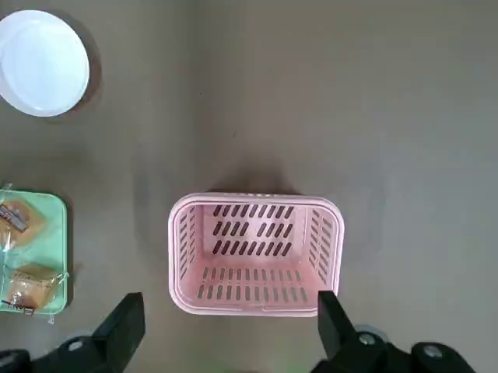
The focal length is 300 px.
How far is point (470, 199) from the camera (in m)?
0.619
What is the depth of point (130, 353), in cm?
12.5
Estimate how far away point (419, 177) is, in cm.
61.0
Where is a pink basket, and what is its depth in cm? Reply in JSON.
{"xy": [251, 254], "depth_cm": 63.7}
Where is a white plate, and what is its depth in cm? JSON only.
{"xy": [43, 58], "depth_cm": 55.8}
